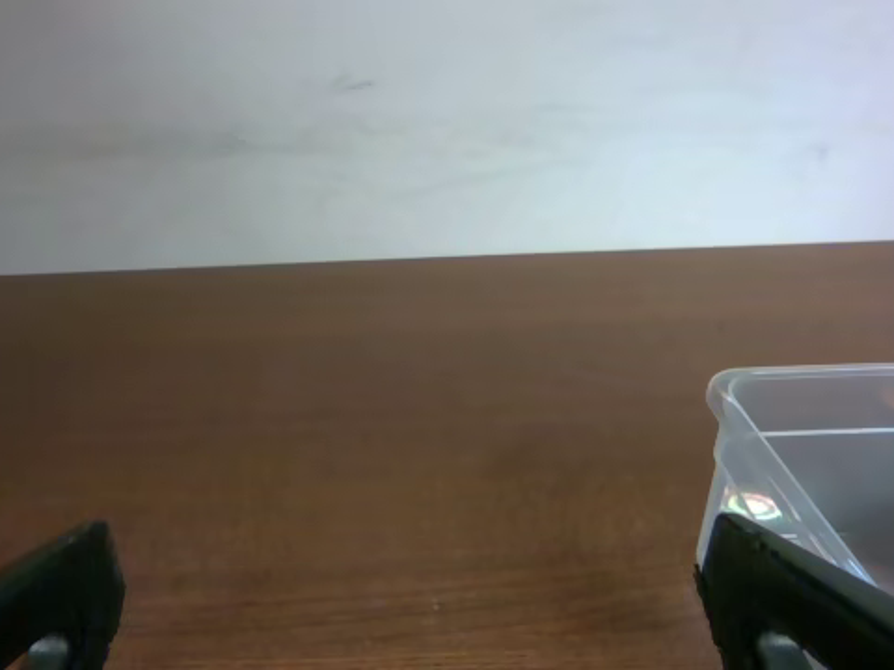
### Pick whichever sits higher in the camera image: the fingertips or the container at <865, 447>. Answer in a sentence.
The container at <865, 447> is higher in the camera image.

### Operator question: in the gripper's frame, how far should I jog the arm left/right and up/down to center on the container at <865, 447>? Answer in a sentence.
It's 7.7 inches right and 3.4 inches down.

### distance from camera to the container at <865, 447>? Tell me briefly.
10.3 inches or so.

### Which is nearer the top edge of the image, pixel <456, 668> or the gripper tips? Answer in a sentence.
The gripper tips are nearer the top of the image than pixel <456, 668>.

